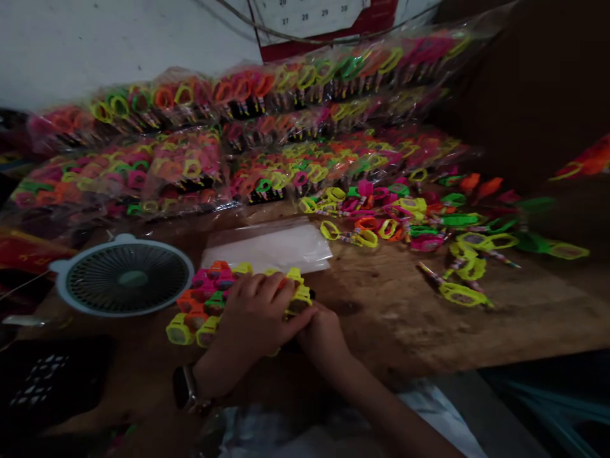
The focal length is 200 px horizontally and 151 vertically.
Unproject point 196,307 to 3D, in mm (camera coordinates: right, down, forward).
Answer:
(-157, 150, 277)

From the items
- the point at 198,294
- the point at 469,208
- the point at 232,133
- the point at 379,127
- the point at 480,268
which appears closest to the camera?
the point at 198,294

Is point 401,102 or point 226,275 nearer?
point 226,275

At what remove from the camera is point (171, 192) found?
49.1 centimetres

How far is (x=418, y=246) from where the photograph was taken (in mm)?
411

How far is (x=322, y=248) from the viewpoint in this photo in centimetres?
43.4

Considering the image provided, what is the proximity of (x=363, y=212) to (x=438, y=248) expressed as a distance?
17.8 centimetres

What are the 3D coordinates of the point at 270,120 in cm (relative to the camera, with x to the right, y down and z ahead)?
(-9.6, -39.8, 52.9)

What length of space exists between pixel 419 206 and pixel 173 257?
53.6cm

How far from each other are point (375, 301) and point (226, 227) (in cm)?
39.8

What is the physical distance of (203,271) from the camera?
31.8cm

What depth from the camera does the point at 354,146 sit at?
21.63 inches

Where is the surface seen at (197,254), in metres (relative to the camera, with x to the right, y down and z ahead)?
(-0.270, 0.086, 0.483)

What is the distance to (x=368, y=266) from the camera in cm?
40.6

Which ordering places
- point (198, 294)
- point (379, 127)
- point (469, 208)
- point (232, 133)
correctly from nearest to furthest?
point (198, 294) → point (469, 208) → point (232, 133) → point (379, 127)

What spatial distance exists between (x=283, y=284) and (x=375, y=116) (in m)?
0.678

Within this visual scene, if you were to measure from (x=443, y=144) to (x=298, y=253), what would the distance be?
0.508 m

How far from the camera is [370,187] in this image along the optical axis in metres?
0.498

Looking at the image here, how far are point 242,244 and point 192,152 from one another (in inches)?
11.32

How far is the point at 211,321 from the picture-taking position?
26.1 centimetres

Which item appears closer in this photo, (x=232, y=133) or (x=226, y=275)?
(x=226, y=275)

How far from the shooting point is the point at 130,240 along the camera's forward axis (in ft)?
1.054

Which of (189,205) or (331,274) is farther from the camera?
(189,205)
